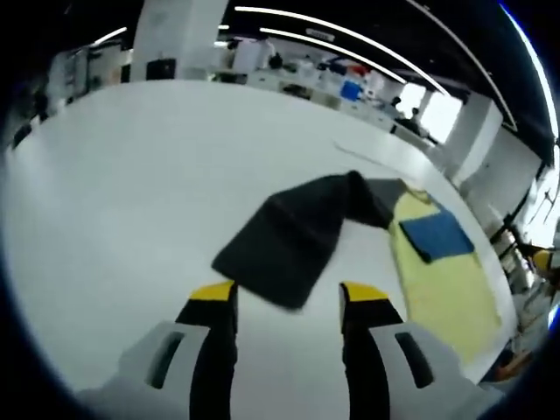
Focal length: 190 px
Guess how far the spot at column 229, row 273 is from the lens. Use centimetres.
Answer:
14.5 cm.
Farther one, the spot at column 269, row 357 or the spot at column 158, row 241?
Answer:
The spot at column 158, row 241.
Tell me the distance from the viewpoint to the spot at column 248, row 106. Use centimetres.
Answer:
58.8 cm.
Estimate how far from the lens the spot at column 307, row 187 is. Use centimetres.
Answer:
23.7 cm.
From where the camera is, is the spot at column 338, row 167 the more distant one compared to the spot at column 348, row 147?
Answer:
No.
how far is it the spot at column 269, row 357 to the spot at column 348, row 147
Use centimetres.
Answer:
51.1 cm.
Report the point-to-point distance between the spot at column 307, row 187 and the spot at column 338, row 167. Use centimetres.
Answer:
16.2 cm.
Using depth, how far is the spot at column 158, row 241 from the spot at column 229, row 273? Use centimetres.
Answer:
7.8 cm.
